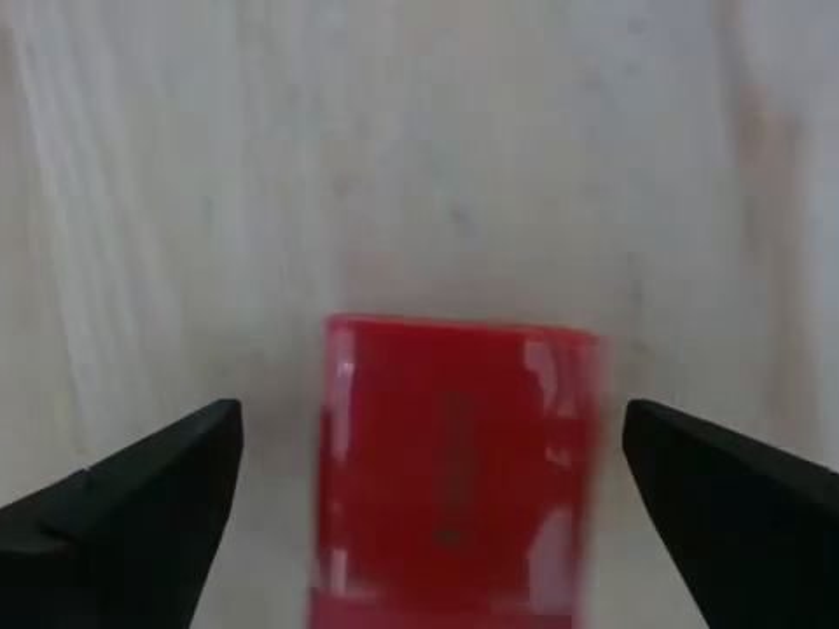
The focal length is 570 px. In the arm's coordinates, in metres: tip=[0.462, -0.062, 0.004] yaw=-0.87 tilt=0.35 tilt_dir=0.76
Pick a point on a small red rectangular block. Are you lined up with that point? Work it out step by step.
Small red rectangular block: pixel (455, 462)
Going straight down, the gripper lands at: (432, 418)
Gap right in the image ≈ 0.002 m
Gap up in the image ≈ -0.003 m
Image right, in the arm's axes = (cos(yaw), sin(yaw)) = (cos(-0.87), sin(-0.87)) = (0.645, -0.764)
Image up, in the arm's axes = (-sin(yaw), cos(yaw)) = (0.764, 0.645)
Move = gap right · image right + gap up · image up = 0.002 · (0.645, -0.764) + (-0.003) · (0.764, 0.645) = (-0.001, -0.003) m
New position = tip + move = (0.462, -0.062) + (-0.001, -0.003) = (0.461, -0.065) m
Distance to move = √((-0.001)² + (-0.003)²) = 0.003 m
Lined up (within 0.02 m)? 0.003 < 0.02, so yes
